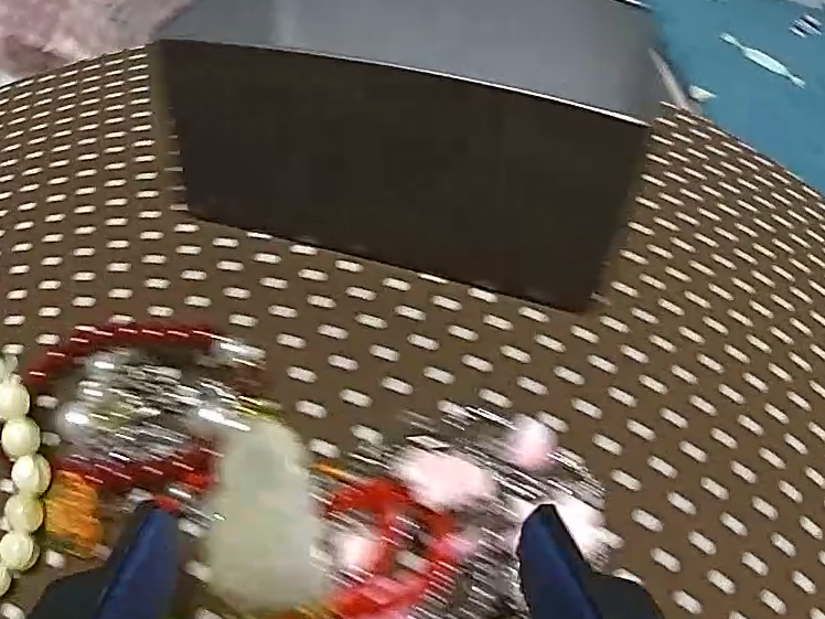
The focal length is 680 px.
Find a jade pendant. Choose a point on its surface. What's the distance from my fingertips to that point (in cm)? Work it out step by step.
Where the fingertips would meet: pixel (349, 533), depth ≈ 12.9 cm
Jade pendant: pixel (264, 520), depth ≈ 14.1 cm
Forward = object depth - fingertip depth = 14.1 - 12.9 = 1.2 cm
Right of the fingertips ≈ -1.8 cm
Down from the fingertips ≈ 0.1 cm
Straight-line distance = √(forward² + right² + down²) = √(1.2² + (-1.8)² + 0.1²) = 2.2 cm
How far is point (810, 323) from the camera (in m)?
0.194
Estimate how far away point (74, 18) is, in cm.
66.7
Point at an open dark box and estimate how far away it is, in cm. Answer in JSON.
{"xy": [413, 177], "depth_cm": 18.2}
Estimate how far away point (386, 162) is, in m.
0.181
